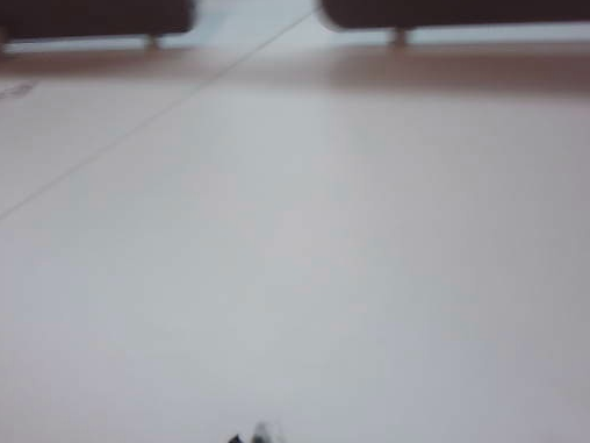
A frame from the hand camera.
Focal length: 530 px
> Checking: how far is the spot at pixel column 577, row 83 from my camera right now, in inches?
18
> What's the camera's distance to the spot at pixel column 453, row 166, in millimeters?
385
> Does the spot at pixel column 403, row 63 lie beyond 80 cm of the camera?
No.
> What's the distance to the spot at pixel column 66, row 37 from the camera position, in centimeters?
88
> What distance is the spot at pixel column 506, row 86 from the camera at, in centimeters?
48
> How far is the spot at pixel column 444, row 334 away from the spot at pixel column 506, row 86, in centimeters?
30
